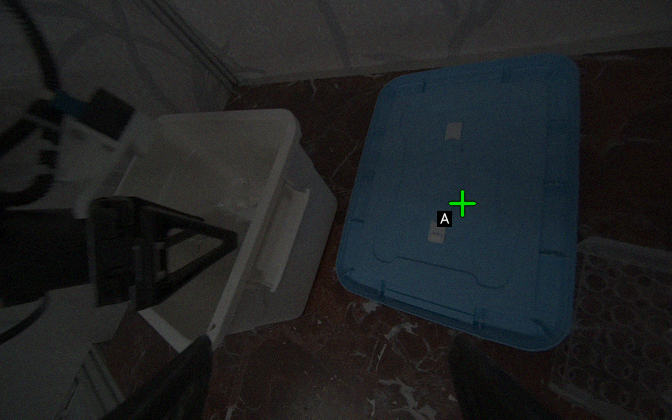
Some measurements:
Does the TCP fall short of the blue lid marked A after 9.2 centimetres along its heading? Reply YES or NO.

YES

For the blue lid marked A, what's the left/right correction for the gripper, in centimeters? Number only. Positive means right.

17.3

